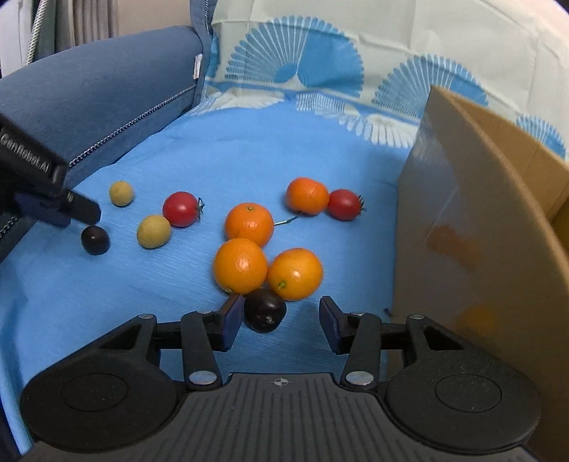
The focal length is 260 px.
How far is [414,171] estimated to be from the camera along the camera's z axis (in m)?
0.24

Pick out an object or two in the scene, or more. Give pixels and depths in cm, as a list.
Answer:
- blue cloth (320, 142): 35.2 cm
- small red tomato (344, 204): 24.5 cm
- dark plum (265, 310): 15.9 cm
- cardboard box (473, 220): 10.7 cm

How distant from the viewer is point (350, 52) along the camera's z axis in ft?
1.31

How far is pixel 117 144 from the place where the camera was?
294 mm

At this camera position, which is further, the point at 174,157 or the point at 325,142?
the point at 325,142

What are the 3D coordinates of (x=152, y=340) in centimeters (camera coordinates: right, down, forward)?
(-4.2, 3.3, 7.4)

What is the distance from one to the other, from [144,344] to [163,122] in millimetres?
410

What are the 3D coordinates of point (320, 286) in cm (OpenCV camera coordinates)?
(2.9, 3.7, 19.8)

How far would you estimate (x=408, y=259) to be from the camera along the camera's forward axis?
0.621 ft

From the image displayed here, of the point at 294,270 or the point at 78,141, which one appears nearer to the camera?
the point at 294,270

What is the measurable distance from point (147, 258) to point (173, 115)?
1.041 feet

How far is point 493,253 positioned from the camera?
0.276ft

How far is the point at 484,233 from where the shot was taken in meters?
0.09

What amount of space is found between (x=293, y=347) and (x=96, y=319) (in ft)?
0.46

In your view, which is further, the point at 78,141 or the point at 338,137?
the point at 338,137

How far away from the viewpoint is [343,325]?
9.8cm

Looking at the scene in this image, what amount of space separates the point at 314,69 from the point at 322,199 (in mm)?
353

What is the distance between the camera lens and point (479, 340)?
2.98 inches
